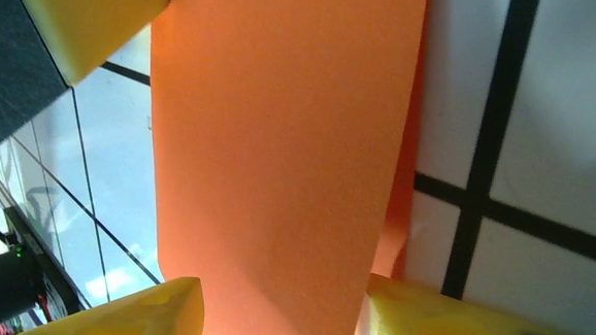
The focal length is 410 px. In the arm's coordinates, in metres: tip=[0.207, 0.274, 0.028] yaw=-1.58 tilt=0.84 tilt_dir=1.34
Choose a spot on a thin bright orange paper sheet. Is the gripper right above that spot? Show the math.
Thin bright orange paper sheet: pixel (285, 48)
Where the gripper would land: (311, 274)
Error right in the picture ≈ -0.011 m
Error up in the picture ≈ 0.055 m
Picture right, in the arm's axes = (cos(yaw), sin(yaw)) = (cos(-1.58), sin(-1.58)) = (-0.009, -1.000)
Picture up, in the arm's axes = (-sin(yaw), cos(yaw)) = (1.000, -0.009)
Move = error right × picture right + error up × picture up = -0.011 × (-0.009, -1.000) + 0.055 × (1.000, -0.009) = (0.055, 0.011) m
Target = tip + move = (0.207, 0.274) + (0.055, 0.011) = (0.262, 0.285) m
Length of the move = √(0.055² + 0.011²) = 0.056 m
Lined up (within 0.02 m)? 0.056 ≥ 0.02, so no
